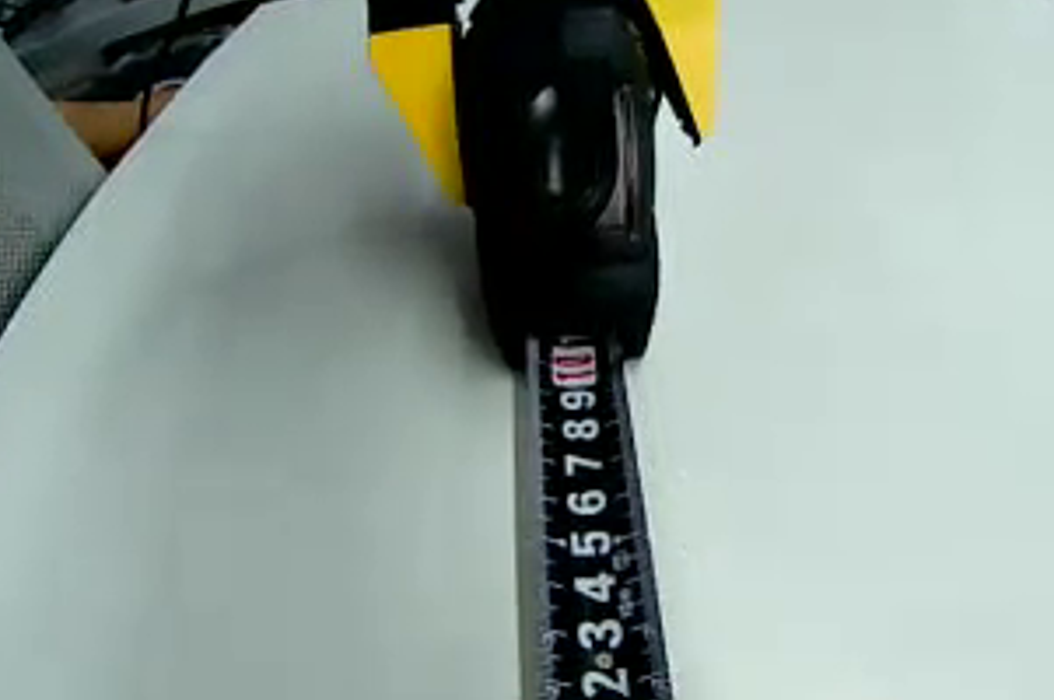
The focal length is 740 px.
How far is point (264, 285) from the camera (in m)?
0.22
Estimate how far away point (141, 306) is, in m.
0.22
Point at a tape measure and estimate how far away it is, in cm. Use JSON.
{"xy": [604, 652], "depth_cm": 12.5}
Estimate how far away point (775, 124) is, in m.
0.29
